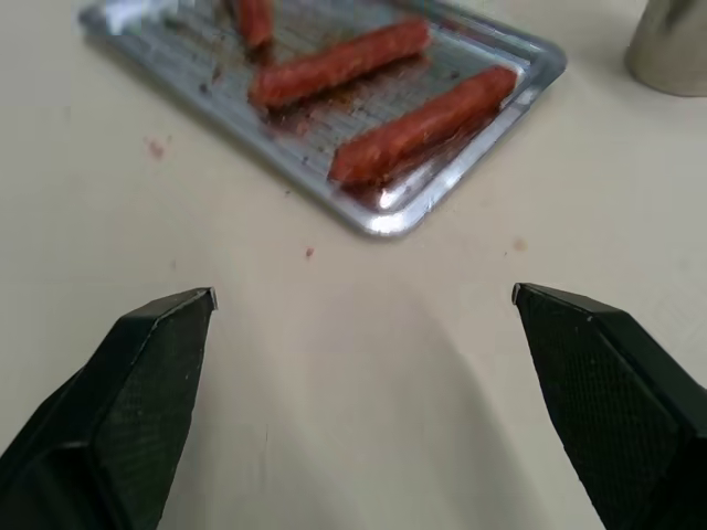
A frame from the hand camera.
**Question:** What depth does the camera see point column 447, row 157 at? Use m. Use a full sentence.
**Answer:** The distance from the camera to point column 447, row 157 is 0.184 meters.

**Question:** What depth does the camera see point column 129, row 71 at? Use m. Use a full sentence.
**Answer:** The distance from the camera to point column 129, row 71 is 0.239 meters.

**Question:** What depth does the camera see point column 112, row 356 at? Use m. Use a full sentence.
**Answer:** The distance from the camera to point column 112, row 356 is 0.065 meters.

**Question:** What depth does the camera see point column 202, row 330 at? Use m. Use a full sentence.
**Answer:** The distance from the camera to point column 202, row 330 is 0.094 meters.

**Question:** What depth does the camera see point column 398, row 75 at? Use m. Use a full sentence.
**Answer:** The distance from the camera to point column 398, row 75 is 0.223 meters.

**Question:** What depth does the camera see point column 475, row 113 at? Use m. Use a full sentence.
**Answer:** The distance from the camera to point column 475, row 113 is 0.184 meters.

